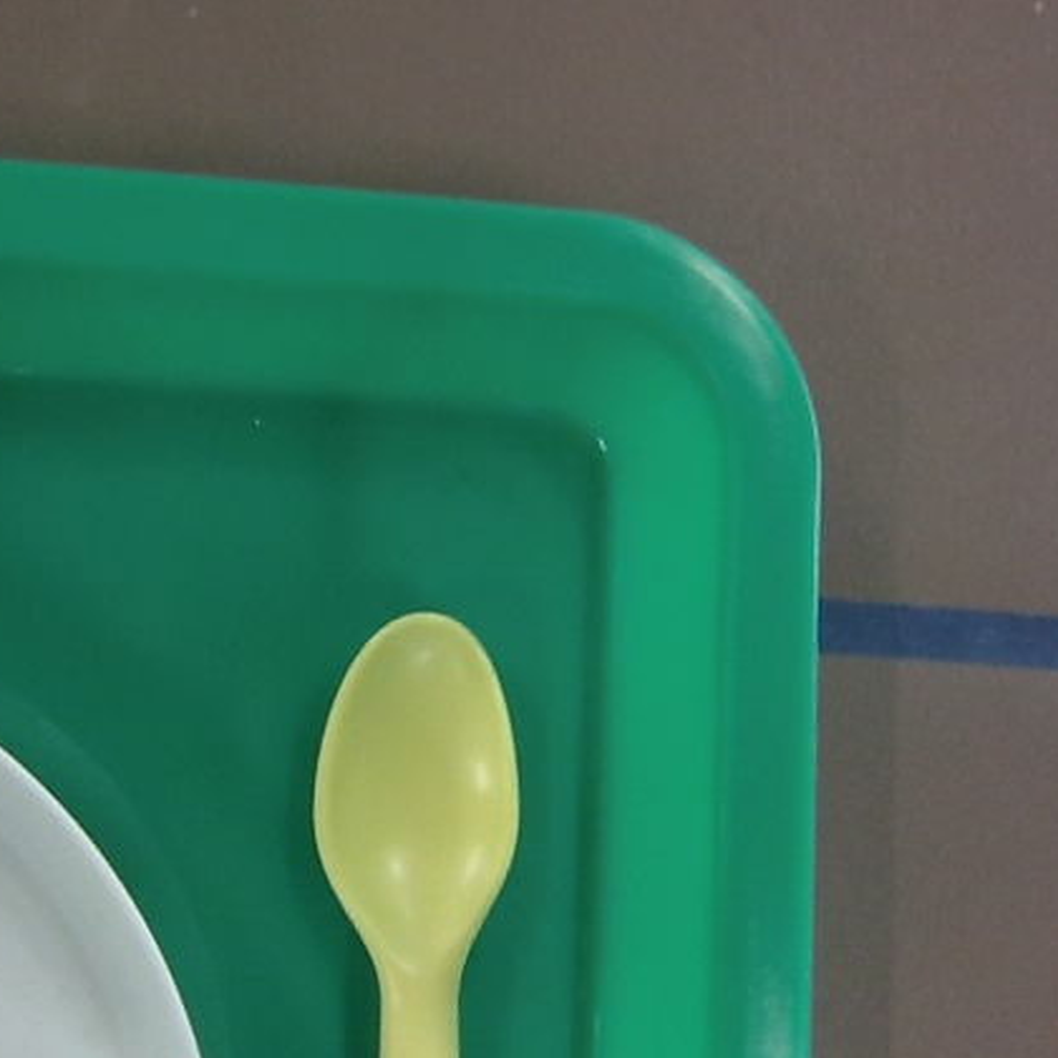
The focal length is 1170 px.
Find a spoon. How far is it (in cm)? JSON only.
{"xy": [416, 840], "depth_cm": 18.2}
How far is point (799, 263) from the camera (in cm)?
21.0
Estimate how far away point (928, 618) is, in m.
0.210
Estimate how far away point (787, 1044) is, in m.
0.175
